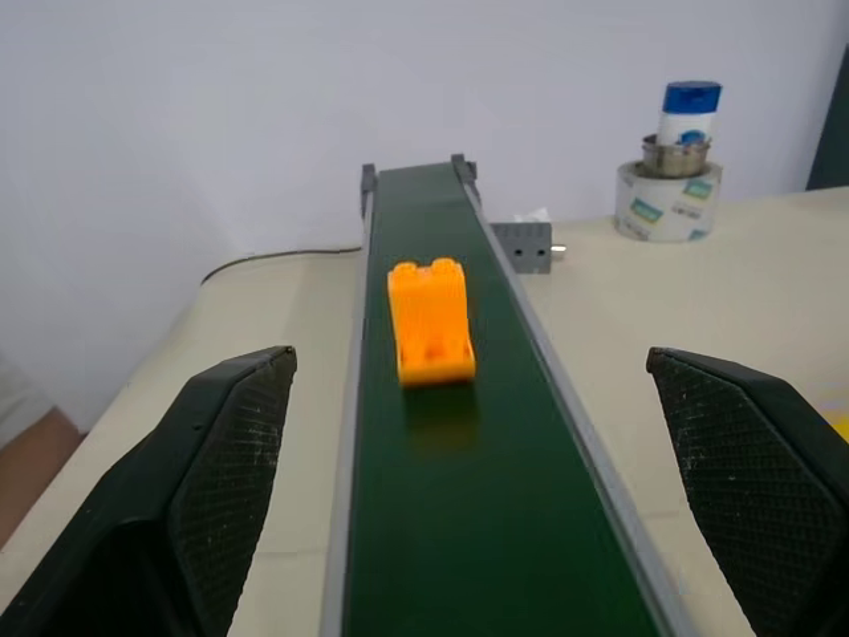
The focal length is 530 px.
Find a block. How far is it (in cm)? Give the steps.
Position in the image: (433, 324)
Edge pixels: (425, 266), (437, 382)
Apparent size = sqrt((437 - 425)^2 + (382 - 266)^2) = 117 px
True size ≈ 4.6 cm
Distance from the camera = focal length * true size / apparent size = 530 * 4.6 / 117 = 20.8 cm
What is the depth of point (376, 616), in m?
0.130
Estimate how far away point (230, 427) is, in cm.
7.1
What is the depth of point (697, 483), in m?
0.086
